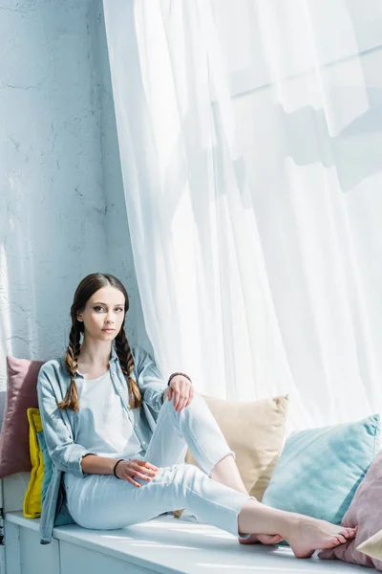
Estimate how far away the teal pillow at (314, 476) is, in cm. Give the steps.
Opposite edges: (377, 414), (331, 523)
Real size ≈ 32.0 cm
Apparent size = sqrt((377 - 331)^2 + (523 - 414)^2) = 118 px
Focal length ≈ 780 px
Depth = focal length * real size / apparent size = 780 * 32.0 / 118 = 211.5 cm
